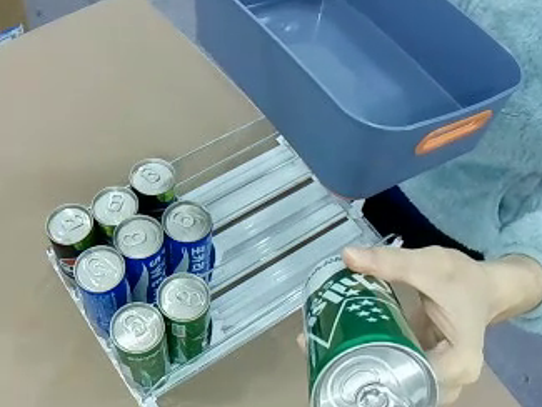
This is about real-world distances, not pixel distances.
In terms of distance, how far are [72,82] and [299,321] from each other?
1.688 feet

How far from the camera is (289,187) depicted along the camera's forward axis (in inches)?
32.19

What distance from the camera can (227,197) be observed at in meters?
0.798

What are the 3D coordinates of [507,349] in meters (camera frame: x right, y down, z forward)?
(0.737, 0.427, 1.712)

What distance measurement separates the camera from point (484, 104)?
0.456 meters

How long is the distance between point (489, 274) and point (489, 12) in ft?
1.142

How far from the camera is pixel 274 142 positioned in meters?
0.862

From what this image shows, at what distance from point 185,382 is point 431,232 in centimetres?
41.5

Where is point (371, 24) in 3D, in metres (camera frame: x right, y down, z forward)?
(0.108, -0.193, 0.619)

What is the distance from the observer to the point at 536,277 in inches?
15.92

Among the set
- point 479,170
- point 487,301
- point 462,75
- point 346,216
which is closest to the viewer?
point 487,301

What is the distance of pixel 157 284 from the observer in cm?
63.2

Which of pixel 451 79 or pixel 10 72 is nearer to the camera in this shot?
pixel 451 79

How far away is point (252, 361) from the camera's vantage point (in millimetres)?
677

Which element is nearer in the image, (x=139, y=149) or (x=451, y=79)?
(x=451, y=79)

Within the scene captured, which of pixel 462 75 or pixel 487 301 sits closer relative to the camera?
pixel 487 301

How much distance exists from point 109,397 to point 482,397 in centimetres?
45.0

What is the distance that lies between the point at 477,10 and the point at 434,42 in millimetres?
99

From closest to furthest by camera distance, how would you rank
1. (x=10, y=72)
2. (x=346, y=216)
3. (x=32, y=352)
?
(x=32, y=352) → (x=346, y=216) → (x=10, y=72)

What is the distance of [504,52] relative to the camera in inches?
19.74

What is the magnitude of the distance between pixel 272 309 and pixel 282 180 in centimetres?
19.3

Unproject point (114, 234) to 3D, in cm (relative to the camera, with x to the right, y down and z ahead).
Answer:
(-15.8, 2.9, 59.1)

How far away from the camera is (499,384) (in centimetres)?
69.3
